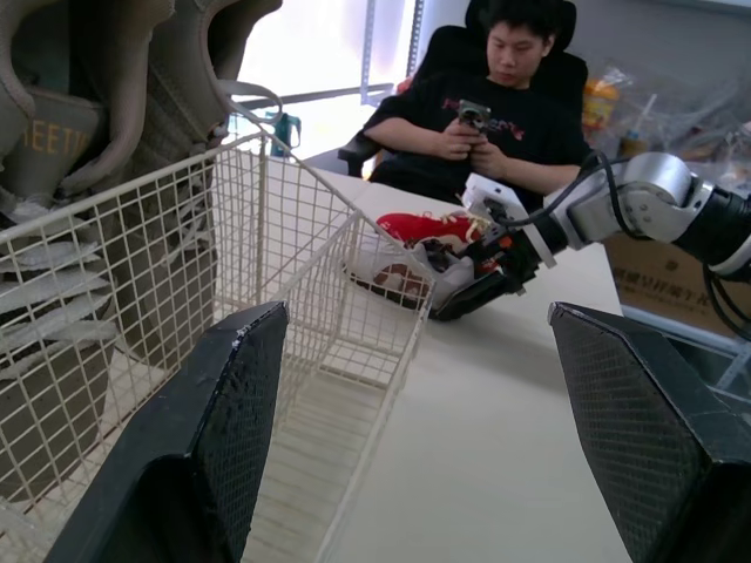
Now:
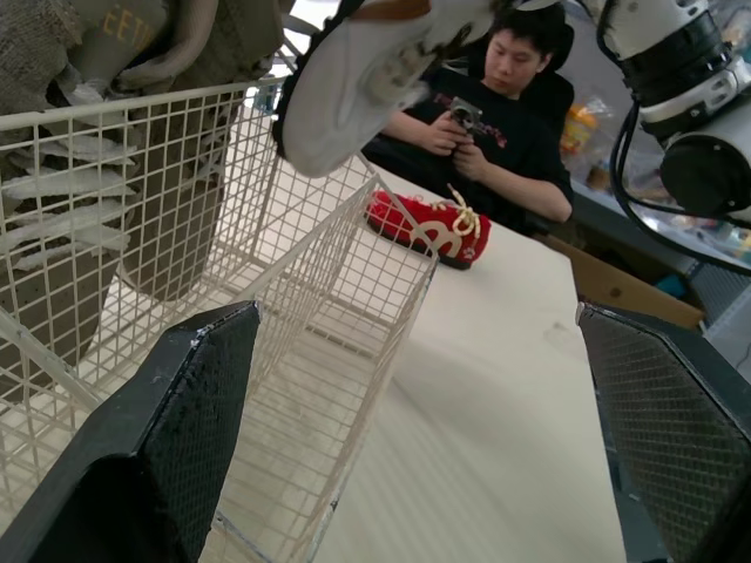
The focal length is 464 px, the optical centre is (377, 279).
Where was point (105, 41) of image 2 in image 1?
[36, 158]
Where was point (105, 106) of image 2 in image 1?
[50, 216]
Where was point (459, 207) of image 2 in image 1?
[470, 215]
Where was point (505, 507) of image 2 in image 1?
[547, 535]
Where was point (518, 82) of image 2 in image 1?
[524, 72]
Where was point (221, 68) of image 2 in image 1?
[174, 146]
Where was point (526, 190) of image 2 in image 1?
[551, 178]
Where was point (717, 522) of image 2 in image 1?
on the gripper
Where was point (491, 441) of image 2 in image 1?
[527, 463]
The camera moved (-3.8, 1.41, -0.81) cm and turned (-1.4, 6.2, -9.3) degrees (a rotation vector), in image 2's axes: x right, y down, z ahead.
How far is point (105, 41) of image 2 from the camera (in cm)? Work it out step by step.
In image 1: (36, 158)
Lens distortion: small
Without the rotation = (36, 158) rotated by (1.4, -6.2, 9.3) degrees = (-23, 71)
Parallax in x = -23 - 105 = -128 px
Pixels from centre = -23 - 377 = -400 px
Depth = (focal length × move right - pixels from centre × move ahead) / parallax = (464 × (-3.8) - (-400) × (-0.81)) / (-128) = (-1763.2 - 324) / (-128) = -2087.2 / (-128) = 16.3 cm
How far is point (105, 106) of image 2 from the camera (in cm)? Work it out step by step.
In image 1: (50, 216)
Lens distortion: small
Without the rotation = (50, 216) rotated by (1.4, -6.2, 9.3) degrees = (-16, 137)
Parallax in x = -16 - 105 = -121 px
Pixels from centre = -16 - 377 = -393 px
Depth = (focal length × move right - pixels from centre × move ahead) / parallax = (464 × (-3.8) - (-393) × (-0.81)) / (-121) = (-1763.2 - 318.33) / (-121) = -2081.53 / (-121) = 17.2 cm
